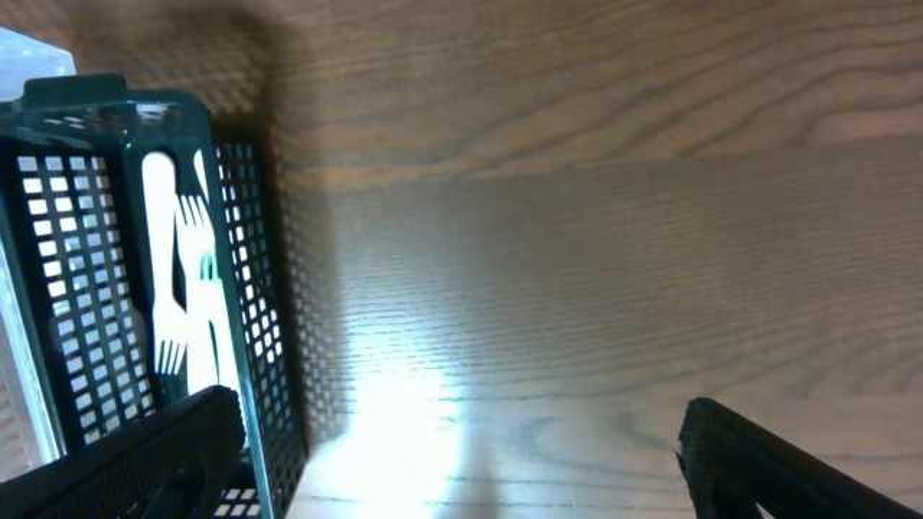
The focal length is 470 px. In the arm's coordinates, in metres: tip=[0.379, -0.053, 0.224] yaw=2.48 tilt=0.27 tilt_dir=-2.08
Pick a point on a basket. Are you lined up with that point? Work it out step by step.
Basket: at (247, 289)
Where the gripper would land: (473, 252)
Error right in the picture ≈ -0.135 m
Error up in the picture ≈ -0.015 m
Picture right, in the arm's axes = (cos(yaw), sin(yaw)) = (cos(2.48), sin(2.48)) = (-0.789, 0.614)
Picture up, in the arm's axes = (-sin(yaw), cos(yaw)) = (-0.614, -0.789)
Move = error right · picture right + error up · picture up = -0.135 · (-0.789, 0.614) + (-0.015) · (-0.614, -0.789) = (0.116, -0.071) m
Target = tip + move = (0.379, -0.053) + (0.116, -0.071) = (0.495, -0.124) m
Distance to move = √(0.116² + (-0.071)²) = 0.136 m
Lined up (within 0.02 m)? 0.136 ≥ 0.02, so no
